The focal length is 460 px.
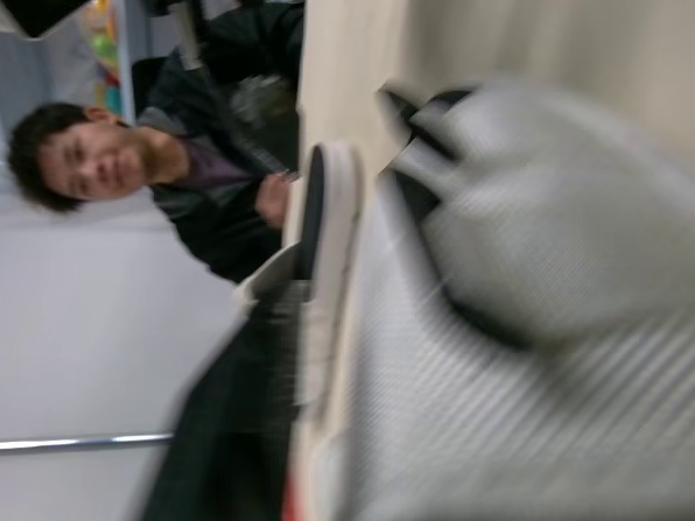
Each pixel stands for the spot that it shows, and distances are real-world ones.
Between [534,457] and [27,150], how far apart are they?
1042mm

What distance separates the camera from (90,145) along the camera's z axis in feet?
2.842

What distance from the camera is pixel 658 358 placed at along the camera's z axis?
67mm

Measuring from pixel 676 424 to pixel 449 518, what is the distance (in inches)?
1.29

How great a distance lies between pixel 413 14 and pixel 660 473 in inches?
9.94

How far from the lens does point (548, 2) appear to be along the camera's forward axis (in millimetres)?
146

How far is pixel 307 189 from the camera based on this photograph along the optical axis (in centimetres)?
37.6

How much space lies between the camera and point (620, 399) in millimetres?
64

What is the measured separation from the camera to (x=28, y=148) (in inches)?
33.69

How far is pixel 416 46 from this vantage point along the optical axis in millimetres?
246

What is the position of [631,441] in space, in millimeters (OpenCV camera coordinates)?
(38, 24, 61)

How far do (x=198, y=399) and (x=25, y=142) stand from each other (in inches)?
39.84

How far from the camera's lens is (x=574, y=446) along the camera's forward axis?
6.1 centimetres

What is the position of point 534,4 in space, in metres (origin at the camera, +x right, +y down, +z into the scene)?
(0.062, -0.085, 0.153)

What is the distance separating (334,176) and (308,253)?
3.10 inches

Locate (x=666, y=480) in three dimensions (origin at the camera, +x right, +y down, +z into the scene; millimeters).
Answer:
(40, 28, 58)

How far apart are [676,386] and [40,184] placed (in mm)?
1052

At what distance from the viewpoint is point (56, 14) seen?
0.174 meters
